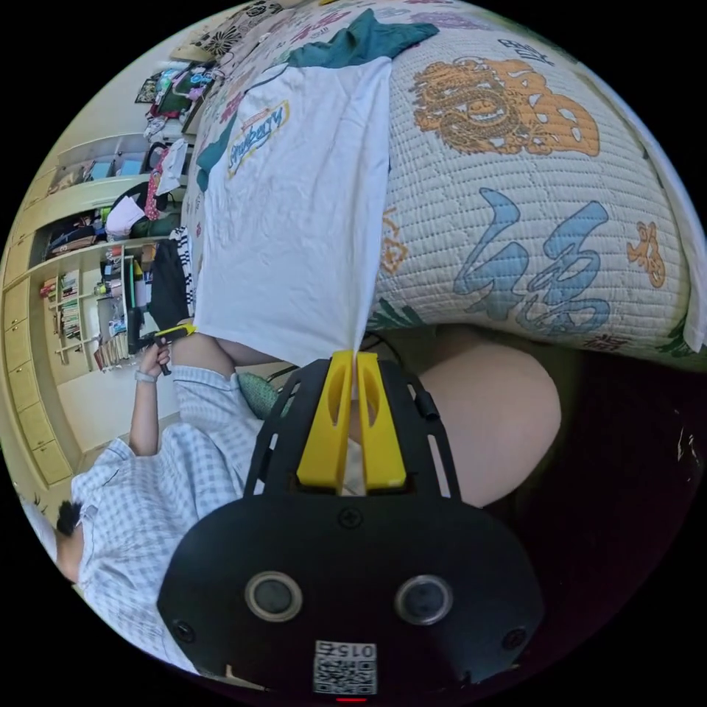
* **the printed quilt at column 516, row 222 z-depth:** 10 cm
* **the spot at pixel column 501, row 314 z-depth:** 16 cm
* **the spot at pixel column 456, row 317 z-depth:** 20 cm
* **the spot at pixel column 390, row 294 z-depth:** 20 cm
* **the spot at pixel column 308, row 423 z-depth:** 8 cm
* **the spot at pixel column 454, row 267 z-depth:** 15 cm
